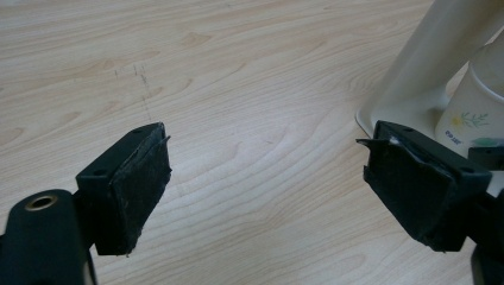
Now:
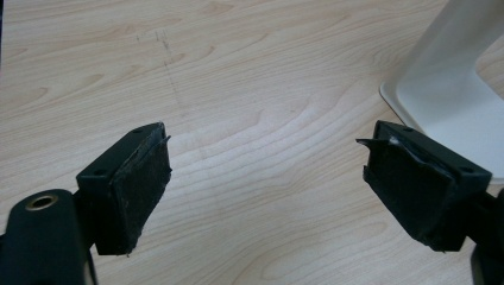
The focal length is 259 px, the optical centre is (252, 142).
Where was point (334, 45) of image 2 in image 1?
[311, 73]
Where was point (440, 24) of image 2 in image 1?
[404, 59]
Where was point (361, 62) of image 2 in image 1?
[338, 89]
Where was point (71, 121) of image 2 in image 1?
[47, 162]
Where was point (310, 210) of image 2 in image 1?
[288, 246]
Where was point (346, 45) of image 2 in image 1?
[322, 72]
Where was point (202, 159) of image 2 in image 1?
[180, 197]
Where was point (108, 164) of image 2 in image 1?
on the gripper
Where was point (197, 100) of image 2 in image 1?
[175, 135]
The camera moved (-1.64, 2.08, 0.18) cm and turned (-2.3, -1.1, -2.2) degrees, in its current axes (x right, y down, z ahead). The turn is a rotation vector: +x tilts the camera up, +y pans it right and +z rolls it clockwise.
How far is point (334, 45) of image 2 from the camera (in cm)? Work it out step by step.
Match in image 1: (311, 73)
Lens distortion: small
With the camera's turn undone = (311, 73) rotated by (2.3, 1.1, 2.2) degrees = (320, 64)
Disparity in y = 64 − 45 = 19 px
Pixels from centre = 64 − 142 = -78 px
Depth = (focal length × move down − pixels from centre × move ahead) ÷ disparity = (259 × 2.08 − (-78) × 0.18) ÷ 19 = (538.72 − (-14.04)) ÷ 19 = 552.76 ÷ 19 = 29.1 cm
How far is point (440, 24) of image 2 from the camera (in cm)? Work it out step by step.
Match in image 1: (404, 59)
Lens distortion: small
With the camera's turn undone = (404, 59) rotated by (2.3, 1.1, 2.2) degrees = (416, 53)
Disparity in y = 53 − 24 = 29 px
Pixels from centre = 53 − 142 = -89 px
Depth = (focal length × move down − pixels from centre × move ahead) ÷ disparity = (259 × 2.08 − (-89) × 0.18) ÷ 29 = (538.72 − (-16.02)) ÷ 29 = 554.74 ÷ 29 = 19.1 cm
